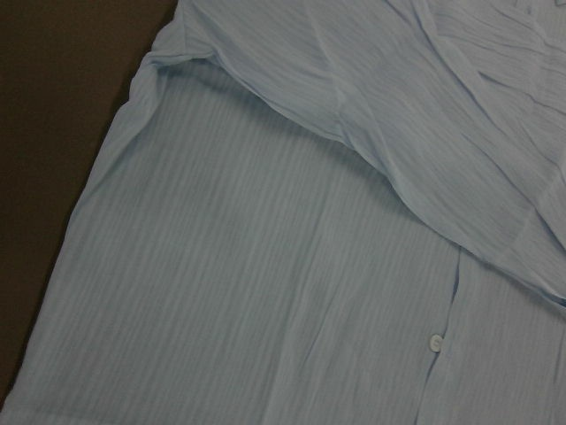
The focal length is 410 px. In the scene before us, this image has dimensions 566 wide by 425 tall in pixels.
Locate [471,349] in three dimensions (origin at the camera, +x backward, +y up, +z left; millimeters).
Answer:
(-314, -103, -144)

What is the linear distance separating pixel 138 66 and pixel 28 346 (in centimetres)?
17.5

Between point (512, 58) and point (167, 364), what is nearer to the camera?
point (167, 364)

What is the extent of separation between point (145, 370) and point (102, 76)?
17.9cm

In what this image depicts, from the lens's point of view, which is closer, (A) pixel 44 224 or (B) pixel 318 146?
(A) pixel 44 224

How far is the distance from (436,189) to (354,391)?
15.7cm

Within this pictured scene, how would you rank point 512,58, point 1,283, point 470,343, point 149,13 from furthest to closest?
1. point 512,58
2. point 470,343
3. point 149,13
4. point 1,283

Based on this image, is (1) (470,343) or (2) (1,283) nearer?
(2) (1,283)

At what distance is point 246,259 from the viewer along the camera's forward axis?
0.27 meters

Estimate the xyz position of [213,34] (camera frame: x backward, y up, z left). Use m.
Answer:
(-0.262, 0.114, 0.044)

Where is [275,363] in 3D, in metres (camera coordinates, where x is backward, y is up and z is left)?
(-0.267, -0.096, 0.005)

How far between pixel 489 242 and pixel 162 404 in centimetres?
26.3

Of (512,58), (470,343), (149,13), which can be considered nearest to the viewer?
(149,13)

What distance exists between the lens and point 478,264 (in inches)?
12.66

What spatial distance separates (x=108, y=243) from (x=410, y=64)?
24.8 centimetres

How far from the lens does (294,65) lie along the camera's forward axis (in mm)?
278

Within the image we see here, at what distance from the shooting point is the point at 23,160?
0.766 feet

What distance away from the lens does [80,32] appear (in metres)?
0.25

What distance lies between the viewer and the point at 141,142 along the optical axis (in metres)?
0.25

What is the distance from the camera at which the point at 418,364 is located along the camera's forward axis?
29.9 centimetres

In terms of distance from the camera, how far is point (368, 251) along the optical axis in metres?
0.29

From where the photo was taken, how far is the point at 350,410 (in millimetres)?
280

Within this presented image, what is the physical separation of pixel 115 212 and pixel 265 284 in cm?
10.3
